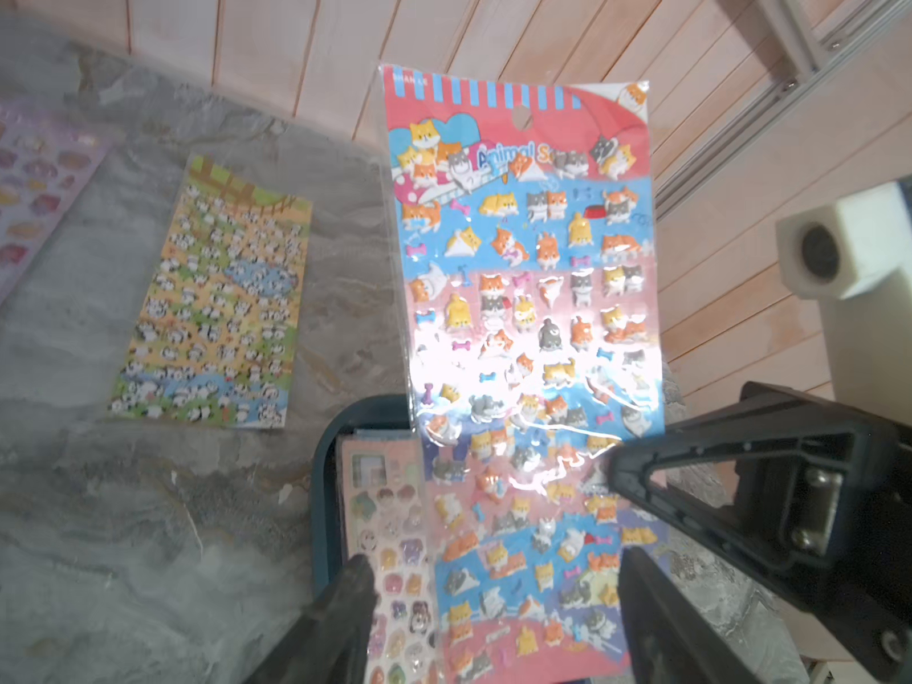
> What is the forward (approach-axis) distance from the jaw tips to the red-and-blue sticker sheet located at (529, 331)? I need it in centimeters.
6.0 cm forward.
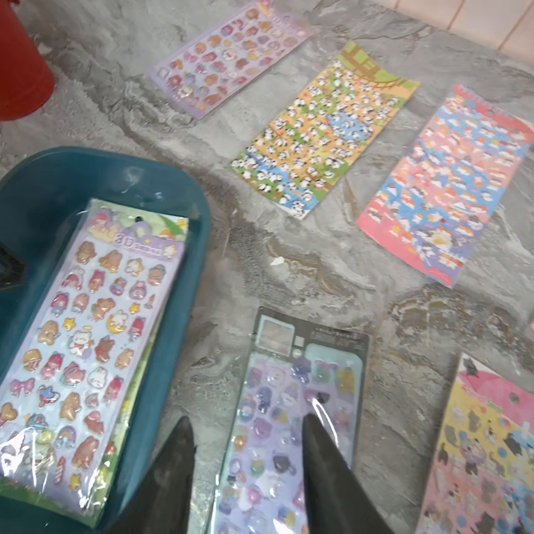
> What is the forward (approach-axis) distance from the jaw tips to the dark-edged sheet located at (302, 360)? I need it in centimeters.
12.3 cm forward.
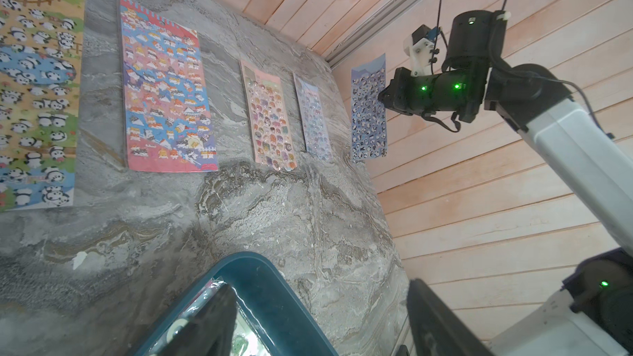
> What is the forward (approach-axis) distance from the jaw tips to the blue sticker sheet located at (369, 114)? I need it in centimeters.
38.9 cm forward.
